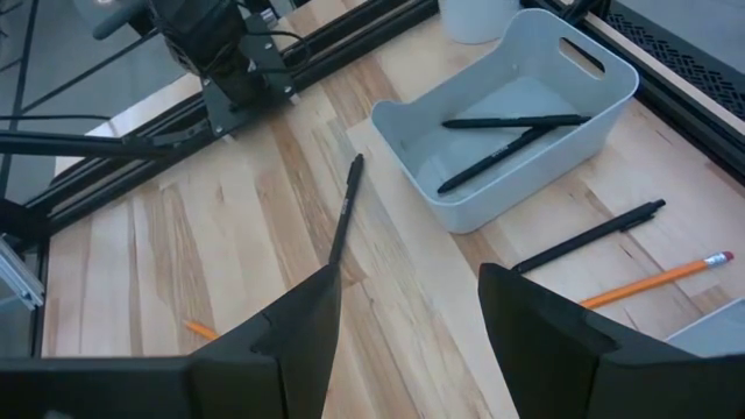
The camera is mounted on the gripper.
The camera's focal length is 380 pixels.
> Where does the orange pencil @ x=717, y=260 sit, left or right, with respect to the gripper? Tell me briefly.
My answer: right.
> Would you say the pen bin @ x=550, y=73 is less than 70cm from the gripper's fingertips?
Yes.
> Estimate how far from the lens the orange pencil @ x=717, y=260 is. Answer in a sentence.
The orange pencil @ x=717, y=260 sits about 28.8cm away.
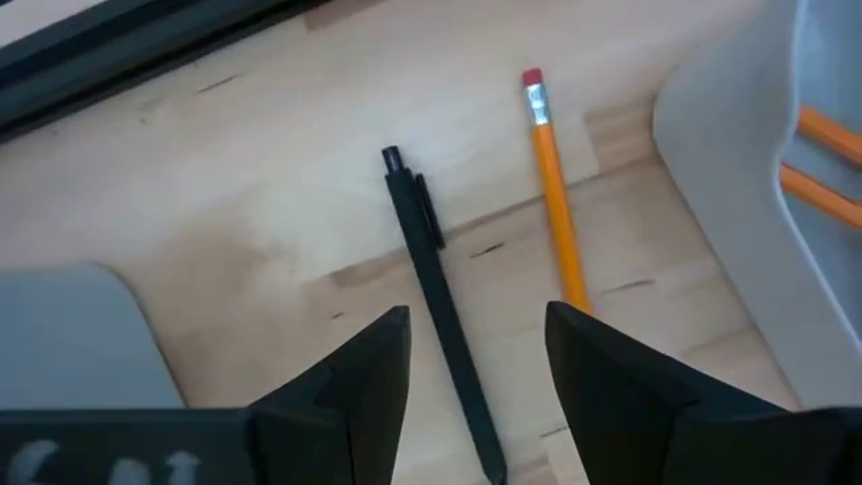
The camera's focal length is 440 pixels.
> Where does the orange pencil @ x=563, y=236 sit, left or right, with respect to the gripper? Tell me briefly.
My answer: right.
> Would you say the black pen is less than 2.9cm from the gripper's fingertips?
No.
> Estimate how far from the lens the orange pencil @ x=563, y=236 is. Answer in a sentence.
The orange pencil @ x=563, y=236 sits about 16.3cm away.
